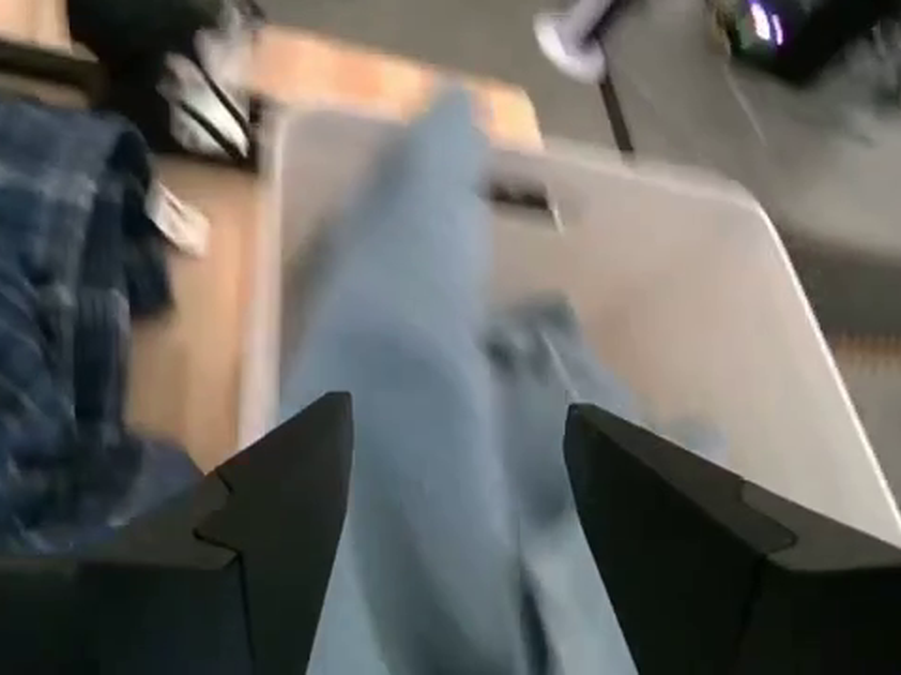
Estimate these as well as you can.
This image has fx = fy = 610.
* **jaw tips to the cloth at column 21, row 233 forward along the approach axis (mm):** 240
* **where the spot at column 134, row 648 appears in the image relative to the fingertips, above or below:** below
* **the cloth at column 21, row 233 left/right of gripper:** left
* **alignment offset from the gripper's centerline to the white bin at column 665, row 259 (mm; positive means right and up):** [165, -35]
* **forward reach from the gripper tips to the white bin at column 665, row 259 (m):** 0.294
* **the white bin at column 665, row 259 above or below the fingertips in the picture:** above
